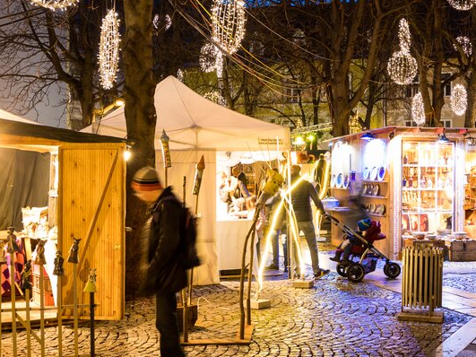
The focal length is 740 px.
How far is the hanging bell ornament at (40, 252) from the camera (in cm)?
886.7
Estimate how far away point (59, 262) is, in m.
7.23
